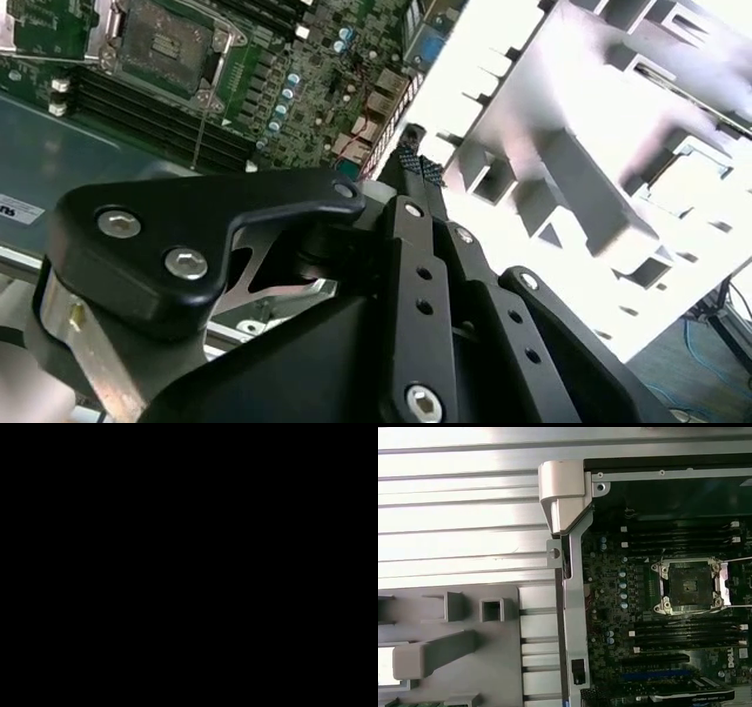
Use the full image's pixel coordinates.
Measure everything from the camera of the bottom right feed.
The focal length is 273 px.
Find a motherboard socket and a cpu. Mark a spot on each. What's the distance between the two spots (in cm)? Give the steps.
Motherboard socket: pixel (688, 585), depth ≈ 36.2 cm
Cpu: pixel (385, 667), depth ≈ 35.2 cm
Gap in the image plane ≈ 41.5 cm
Depth gap = 36.2 − 35.2 = 1.0 cm
Total distance = √(gap in the image plane² + depth gap²) = √(41.5² + 1.0²) = 41.5 cm
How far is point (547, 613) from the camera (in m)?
0.381
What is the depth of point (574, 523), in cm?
22.6
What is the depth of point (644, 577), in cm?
36.3
